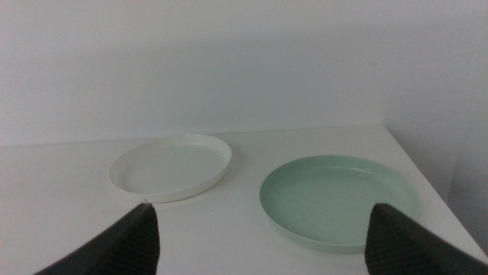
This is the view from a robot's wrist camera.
Relative to the gripper, how far over to the left or right is the white bowl near (x=171, y=166) (mm)?
120 millimeters to the left.
The mint bowl near (x=339, y=198) right of the gripper? Write 1 for yes and 0 for no.
1
What is the remaining forward travel for the fingers to reach the mint bowl near (x=339, y=198) (mm)?
281 millimeters.
